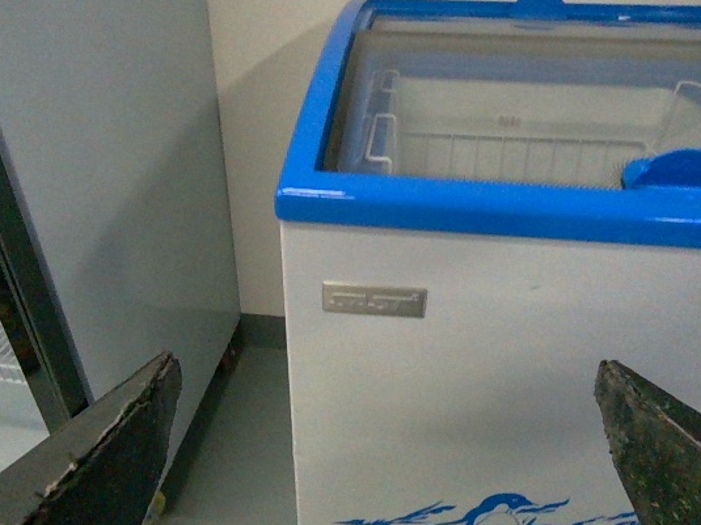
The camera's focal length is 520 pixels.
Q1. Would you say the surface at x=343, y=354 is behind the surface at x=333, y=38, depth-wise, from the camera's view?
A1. No

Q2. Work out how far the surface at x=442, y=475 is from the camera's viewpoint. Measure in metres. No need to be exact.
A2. 0.46

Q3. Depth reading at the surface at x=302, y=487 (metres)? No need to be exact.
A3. 0.49

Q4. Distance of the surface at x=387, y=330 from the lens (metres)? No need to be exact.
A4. 0.39

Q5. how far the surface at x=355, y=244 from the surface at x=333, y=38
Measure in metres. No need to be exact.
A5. 0.32

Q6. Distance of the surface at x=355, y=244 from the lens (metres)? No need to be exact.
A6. 0.35

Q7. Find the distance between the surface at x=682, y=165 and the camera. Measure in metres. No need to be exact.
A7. 0.34

